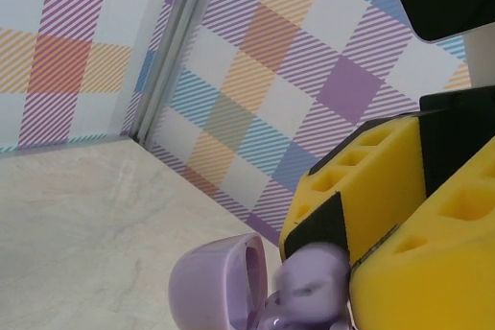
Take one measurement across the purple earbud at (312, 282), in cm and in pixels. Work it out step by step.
Physical size: about 1.5 cm
Edges: (275, 282), (347, 282)
Size in pixels = 347 - 275 = 72 px
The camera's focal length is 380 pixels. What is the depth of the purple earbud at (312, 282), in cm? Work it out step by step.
Distance from the camera = focal length * physical size / size in pixels = 380 * 1.5 / 72 = 7.9 cm
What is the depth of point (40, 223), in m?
0.467
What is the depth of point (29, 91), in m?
0.538
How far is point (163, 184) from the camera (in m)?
0.677
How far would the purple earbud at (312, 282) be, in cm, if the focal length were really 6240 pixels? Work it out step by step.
Distance from the camera = focal length * physical size / size in pixels = 6240 * 1.5 / 72 = 130.0 cm
